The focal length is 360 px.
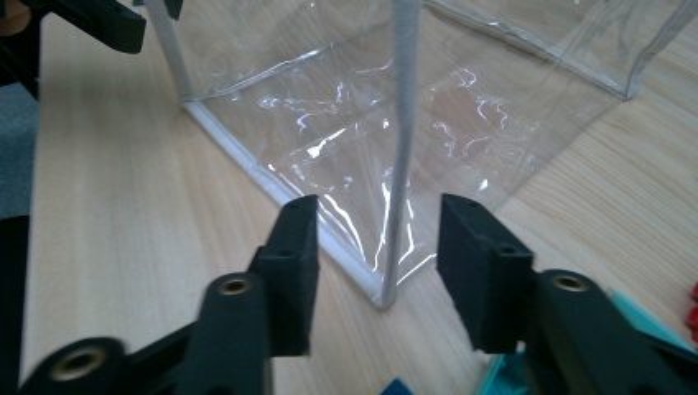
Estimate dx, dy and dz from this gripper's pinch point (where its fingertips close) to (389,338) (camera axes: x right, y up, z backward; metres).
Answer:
(0.009, -0.055, -0.045)

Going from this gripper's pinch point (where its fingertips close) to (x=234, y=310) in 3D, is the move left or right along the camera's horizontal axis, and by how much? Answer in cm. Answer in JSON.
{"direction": "left", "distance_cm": 2.8}

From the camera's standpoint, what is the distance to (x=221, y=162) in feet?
0.731

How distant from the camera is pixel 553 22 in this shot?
0.325m

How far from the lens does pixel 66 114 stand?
0.254 metres

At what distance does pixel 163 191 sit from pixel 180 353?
0.167m

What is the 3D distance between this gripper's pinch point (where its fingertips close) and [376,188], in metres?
0.097

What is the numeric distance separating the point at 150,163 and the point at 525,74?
0.905ft

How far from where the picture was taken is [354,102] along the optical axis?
25.6 centimetres

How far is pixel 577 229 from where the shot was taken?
0.621ft

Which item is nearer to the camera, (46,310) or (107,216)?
(46,310)

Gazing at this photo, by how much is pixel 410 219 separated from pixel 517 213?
5.9 centimetres

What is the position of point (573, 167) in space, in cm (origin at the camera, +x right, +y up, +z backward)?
(13.7, 1.9, -21.7)

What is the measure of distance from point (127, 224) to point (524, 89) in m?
0.277

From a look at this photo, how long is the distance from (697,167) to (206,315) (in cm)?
28.3

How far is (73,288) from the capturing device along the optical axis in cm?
17.3

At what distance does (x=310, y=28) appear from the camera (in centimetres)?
32.4

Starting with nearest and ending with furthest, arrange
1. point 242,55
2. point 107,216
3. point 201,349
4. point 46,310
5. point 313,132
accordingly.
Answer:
point 201,349
point 46,310
point 107,216
point 313,132
point 242,55

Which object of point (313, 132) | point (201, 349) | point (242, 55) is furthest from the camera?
point (242, 55)

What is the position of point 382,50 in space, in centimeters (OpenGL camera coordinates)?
(2.9, 12.4, -30.0)

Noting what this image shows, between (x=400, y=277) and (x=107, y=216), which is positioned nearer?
(x=400, y=277)

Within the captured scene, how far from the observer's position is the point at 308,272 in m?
0.079

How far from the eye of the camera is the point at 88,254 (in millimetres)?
184

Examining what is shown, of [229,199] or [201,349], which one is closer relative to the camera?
[201,349]

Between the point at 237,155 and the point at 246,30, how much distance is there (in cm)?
16.4

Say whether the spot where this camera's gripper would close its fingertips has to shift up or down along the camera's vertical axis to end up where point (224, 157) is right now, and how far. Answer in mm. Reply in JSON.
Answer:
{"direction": "up", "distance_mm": 32}

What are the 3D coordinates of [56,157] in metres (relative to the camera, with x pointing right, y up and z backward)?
(-0.187, 0.026, -0.227)
